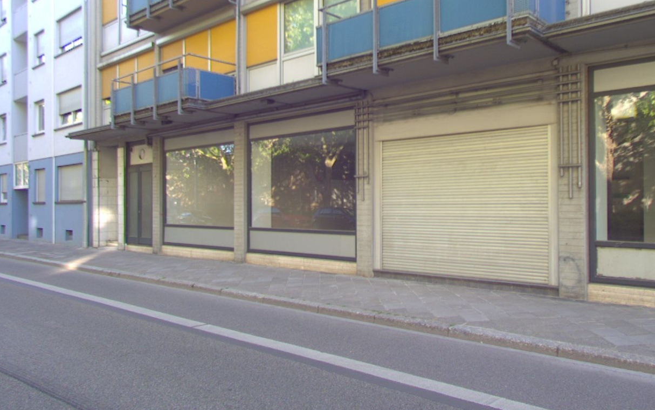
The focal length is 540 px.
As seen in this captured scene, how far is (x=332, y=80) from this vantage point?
937 centimetres

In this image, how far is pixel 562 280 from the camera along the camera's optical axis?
7969mm

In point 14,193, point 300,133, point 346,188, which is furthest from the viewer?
point 14,193

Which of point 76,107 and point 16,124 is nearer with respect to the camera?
point 76,107

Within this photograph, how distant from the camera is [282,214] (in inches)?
763

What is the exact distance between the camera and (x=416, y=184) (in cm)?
979

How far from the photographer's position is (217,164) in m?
17.4

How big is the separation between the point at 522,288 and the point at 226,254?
25.6 feet

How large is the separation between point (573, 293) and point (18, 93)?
82.5ft

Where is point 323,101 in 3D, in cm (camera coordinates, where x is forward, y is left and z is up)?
(1117, 7, 209)

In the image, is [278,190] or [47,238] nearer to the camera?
[278,190]

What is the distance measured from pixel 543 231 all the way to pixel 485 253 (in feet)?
3.51

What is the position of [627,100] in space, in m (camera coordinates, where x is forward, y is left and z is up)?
(7.65, -4.36, 1.48)

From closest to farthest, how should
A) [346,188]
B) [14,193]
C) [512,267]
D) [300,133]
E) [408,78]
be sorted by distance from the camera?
[512,267] < [408,78] < [300,133] < [346,188] < [14,193]

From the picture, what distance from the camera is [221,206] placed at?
57.3ft

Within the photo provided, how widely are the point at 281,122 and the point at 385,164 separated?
10.4 feet

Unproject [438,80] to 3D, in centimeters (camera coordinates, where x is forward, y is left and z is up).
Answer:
(934, -195, 213)

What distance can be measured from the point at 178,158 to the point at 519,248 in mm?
11089

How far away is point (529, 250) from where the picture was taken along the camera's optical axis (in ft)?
27.4

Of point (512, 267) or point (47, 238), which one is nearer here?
point (512, 267)

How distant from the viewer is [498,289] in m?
8.62

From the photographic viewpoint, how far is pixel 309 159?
20.3 meters

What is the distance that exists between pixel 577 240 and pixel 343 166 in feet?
47.7
